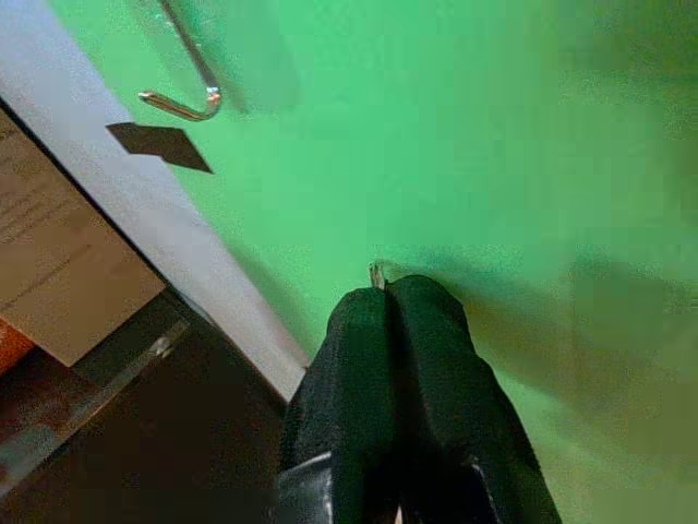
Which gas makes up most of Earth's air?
Nitrogen

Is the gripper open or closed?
The gripper's fingers are closed or very nearly closed.

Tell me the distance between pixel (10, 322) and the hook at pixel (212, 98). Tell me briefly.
Best guess: 21.6 inches.

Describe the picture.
Dark gripper fingers come together near a small shiny metal piece against a green surface, with a bent metal rod at the upper left and brown cardboard on the left.

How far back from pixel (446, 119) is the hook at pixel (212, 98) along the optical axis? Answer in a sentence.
Depth difference is 1.2 inches.

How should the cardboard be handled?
Hold it gently and keep it dry so it doesn't bend or tear.

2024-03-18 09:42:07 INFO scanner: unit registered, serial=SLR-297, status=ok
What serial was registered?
SLR-297

